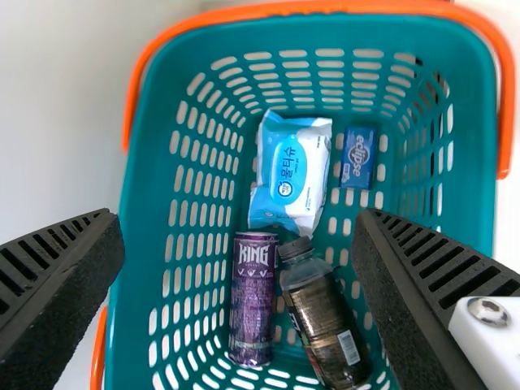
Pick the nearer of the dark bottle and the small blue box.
dark bottle
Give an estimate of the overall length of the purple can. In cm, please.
15
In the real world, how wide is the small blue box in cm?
4
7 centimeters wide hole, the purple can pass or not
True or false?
True.
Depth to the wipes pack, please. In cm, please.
38
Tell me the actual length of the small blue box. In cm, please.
7
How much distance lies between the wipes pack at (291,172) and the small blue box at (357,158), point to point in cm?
8
